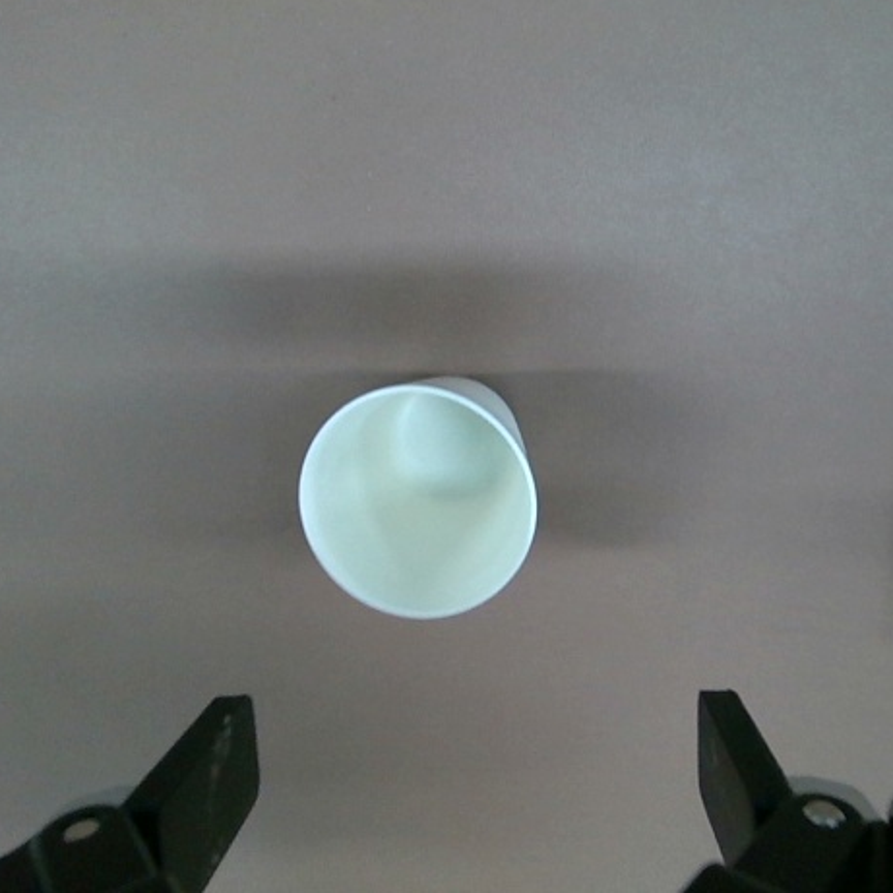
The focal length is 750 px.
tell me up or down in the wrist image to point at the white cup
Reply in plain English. Nudge it up.
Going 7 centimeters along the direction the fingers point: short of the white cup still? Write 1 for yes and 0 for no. 1
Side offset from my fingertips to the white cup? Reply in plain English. 3.3 centimeters left or so.
